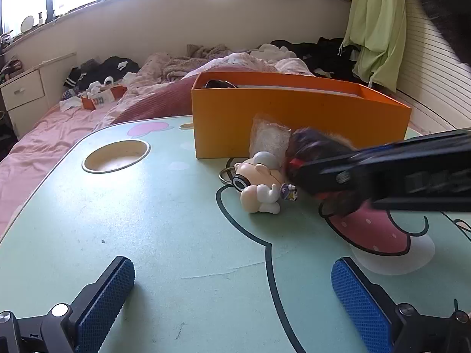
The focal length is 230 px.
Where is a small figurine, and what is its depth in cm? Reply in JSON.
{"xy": [259, 180], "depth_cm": 14.7}
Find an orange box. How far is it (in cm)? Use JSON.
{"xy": [350, 110], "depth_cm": 19.2}
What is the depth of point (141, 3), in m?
0.99
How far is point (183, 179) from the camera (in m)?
0.19
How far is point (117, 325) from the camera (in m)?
0.09
